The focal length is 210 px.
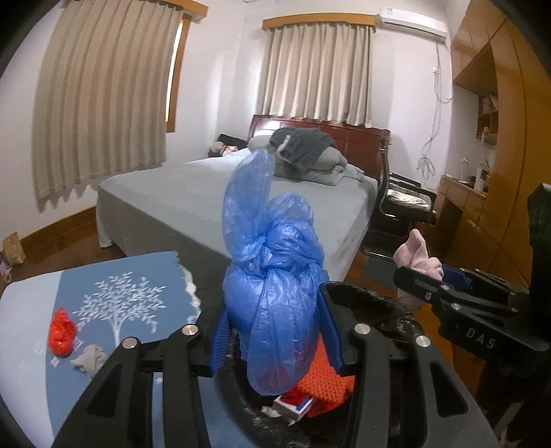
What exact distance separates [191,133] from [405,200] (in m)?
2.514

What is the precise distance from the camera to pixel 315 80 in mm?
1969

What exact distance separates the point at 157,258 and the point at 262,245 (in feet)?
1.417

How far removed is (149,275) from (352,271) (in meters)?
1.223

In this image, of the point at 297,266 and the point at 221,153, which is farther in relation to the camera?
the point at 221,153

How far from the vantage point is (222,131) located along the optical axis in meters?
2.797

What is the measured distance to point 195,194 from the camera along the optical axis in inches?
39.44

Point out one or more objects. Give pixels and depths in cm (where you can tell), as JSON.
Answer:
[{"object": "tabletop", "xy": [31, 310]}, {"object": "small grey wad", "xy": [90, 358]}, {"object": "knotted blue plastic bag", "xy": [272, 276], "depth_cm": 9.9}, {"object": "crumpled red bag", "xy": [62, 333]}]

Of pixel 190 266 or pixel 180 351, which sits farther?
pixel 190 266

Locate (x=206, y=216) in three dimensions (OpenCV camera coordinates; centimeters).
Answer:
(-26.5, -7.2, 78.1)

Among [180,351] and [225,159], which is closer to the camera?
[180,351]

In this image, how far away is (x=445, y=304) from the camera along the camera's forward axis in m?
0.094

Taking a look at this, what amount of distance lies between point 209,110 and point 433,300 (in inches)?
121.63

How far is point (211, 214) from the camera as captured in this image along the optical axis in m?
0.800

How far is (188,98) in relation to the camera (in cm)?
206.9

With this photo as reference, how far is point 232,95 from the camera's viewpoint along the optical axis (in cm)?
260.1

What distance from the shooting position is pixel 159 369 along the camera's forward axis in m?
0.061

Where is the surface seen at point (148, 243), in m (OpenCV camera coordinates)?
(-0.607, 0.041, 0.880)
